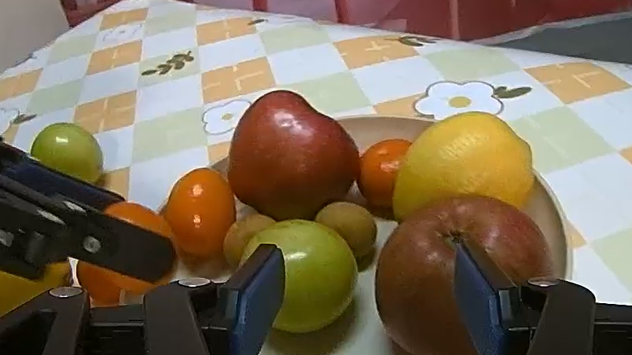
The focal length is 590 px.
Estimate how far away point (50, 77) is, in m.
0.50
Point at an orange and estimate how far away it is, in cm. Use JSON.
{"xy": [197, 212], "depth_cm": 26.1}
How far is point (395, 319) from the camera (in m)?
0.20
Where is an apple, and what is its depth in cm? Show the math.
Position in the image: (293, 159)
Edges: (237, 125), (342, 198)
Size in pixels = √((342 − 237)² + (198 − 125)²) = 128 px
True size ≈ 6.1 cm
Distance from the camera = focal length × true size ÷ size in pixels = 590 × 6.1 ÷ 128 = 28.1 cm
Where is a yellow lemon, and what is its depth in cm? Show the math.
Position in the image: (464, 155)
Edges: (399, 169), (531, 155)
Size in pixels = √((531 − 399)² + (169 − 155)²) = 133 px
True size ≈ 5.6 cm
Distance from the camera = focal length × true size ÷ size in pixels = 590 × 5.6 ÷ 133 = 24.8 cm
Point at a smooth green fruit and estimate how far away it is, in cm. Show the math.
Position in the image: (319, 265)
Edges: (283, 221), (327, 323)
Size in pixels = √((327 − 283)² + (323 − 221)²) = 111 px
True size ≈ 4.4 cm
Distance from the camera = focal length × true size ÷ size in pixels = 590 × 4.4 ÷ 111 = 23.4 cm
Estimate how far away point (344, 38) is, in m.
0.47
